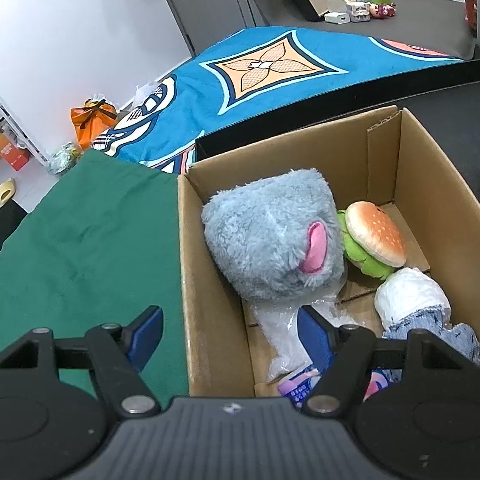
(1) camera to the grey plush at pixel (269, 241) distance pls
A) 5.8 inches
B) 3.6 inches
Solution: A)
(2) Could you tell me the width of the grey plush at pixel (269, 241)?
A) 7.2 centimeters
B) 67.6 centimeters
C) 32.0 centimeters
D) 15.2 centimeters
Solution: A)
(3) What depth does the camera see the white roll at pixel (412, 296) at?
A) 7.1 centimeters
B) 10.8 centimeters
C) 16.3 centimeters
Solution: C)
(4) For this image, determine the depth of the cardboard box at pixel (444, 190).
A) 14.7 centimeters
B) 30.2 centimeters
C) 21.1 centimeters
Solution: A)
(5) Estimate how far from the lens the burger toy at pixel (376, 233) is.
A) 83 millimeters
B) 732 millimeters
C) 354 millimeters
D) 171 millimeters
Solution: D)
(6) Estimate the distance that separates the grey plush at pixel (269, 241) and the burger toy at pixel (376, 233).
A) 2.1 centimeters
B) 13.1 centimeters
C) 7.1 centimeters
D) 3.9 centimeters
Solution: C)
